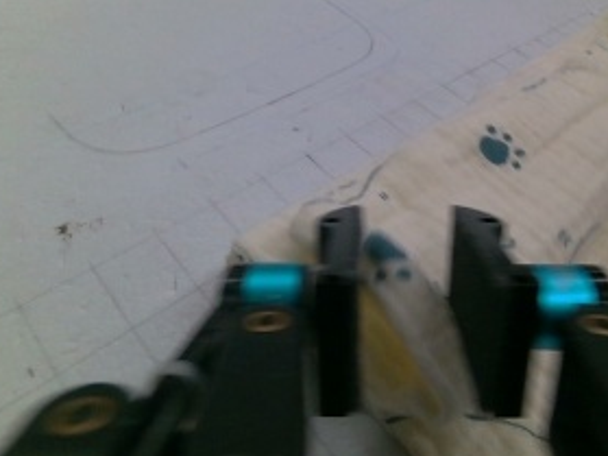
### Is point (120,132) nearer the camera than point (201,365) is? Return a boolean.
false

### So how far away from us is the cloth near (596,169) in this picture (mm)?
159

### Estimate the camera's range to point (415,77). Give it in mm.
211

